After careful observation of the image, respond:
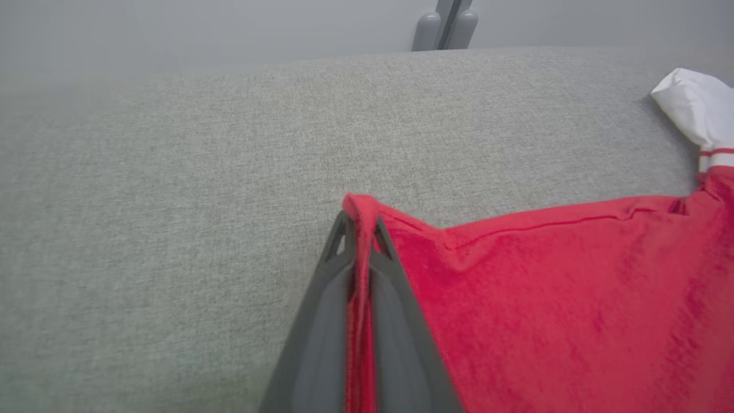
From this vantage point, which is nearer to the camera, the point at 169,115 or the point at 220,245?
the point at 220,245

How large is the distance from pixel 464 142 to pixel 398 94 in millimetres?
59

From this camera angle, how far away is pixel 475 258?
0.439 feet

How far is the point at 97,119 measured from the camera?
17.7cm

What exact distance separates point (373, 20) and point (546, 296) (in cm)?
47.3

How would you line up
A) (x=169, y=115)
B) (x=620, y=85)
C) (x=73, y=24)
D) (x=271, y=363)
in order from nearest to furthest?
1. (x=271, y=363)
2. (x=169, y=115)
3. (x=620, y=85)
4. (x=73, y=24)

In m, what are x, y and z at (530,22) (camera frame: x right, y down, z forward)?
(0.305, -0.323, 0.508)

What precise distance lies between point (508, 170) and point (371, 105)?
96 millimetres

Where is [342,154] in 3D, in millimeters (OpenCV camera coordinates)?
(-14, -25, 165)

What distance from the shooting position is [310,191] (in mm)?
151

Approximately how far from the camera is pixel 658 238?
0.470 feet

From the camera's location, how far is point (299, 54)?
479 millimetres

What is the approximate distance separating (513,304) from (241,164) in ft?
0.514

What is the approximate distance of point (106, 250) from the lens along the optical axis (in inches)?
5.14

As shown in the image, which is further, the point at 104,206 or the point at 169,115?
the point at 169,115

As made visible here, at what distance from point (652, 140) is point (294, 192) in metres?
0.238

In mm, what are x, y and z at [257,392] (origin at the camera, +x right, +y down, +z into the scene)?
(-42, 76, 106)

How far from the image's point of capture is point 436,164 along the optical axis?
0.534 ft

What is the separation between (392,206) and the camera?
147 millimetres

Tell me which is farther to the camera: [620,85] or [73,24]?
[73,24]

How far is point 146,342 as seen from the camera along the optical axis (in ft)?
0.368

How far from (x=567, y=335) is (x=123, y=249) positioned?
0.682ft

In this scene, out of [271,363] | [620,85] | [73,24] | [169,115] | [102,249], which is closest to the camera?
[271,363]
